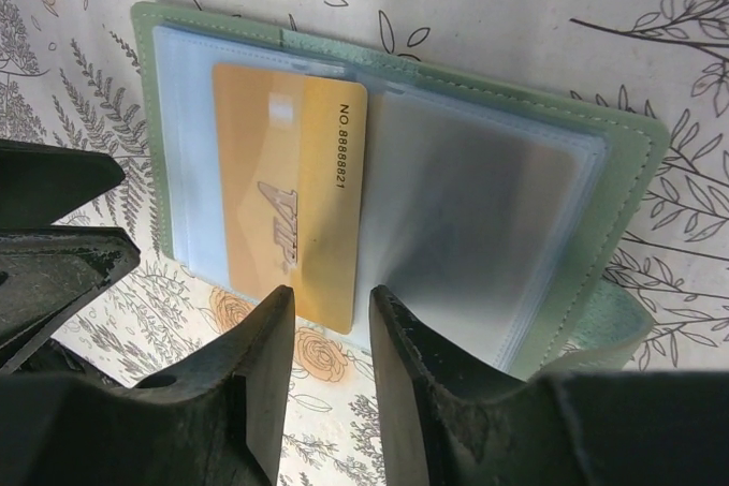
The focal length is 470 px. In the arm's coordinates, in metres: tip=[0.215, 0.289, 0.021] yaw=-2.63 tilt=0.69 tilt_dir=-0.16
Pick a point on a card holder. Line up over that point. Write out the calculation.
Card holder: at (508, 168)
Spot straight below the gripper: (337, 291)
Gap right in the picture ~ 0.046 m
Gap up in the picture ~ 0.047 m
Picture right, in the arm's axes = (cos(yaw), sin(yaw)) = (cos(-2.63), sin(-2.63)) = (-0.872, -0.490)
Picture up, in the arm's axes = (-sin(yaw), cos(yaw)) = (0.490, -0.872)
Move = gap right * picture right + gap up * picture up = 0.046 * (-0.872, -0.490) + 0.047 * (0.490, -0.872) = (-0.017, -0.064) m
Goal = tip + move = (0.215, 0.289) + (-0.017, -0.064) = (0.198, 0.225) m
Distance to move = sqrt((-0.017)**2 + (-0.064)**2) = 0.066 m
Lined up before moving (within 0.02 m)? 0.066 >= 0.02, so no
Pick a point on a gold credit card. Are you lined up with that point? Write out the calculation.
Gold credit card: at (290, 116)
Spot straight below the gripper: (337, 291)
Gap right in the picture ~ -0.015 m
Gap up in the picture ~ 0.054 m
Picture right, in the arm's axes = (cos(yaw), sin(yaw)) = (cos(-2.63), sin(-2.63)) = (-0.872, -0.490)
Picture up, in the arm's axes = (-sin(yaw), cos(yaw)) = (0.490, -0.872)
Move = gap right * picture right + gap up * picture up = -0.015 * (-0.872, -0.490) + 0.054 * (0.490, -0.872) = (0.040, -0.040) m
Goal = tip + move = (0.215, 0.289) + (0.040, -0.040) = (0.255, 0.249) m
Distance to move = sqrt(0.040**2 + (-0.040)**2) = 0.057 m
Lined up (within 0.02 m)? 0.057 >= 0.02, so no
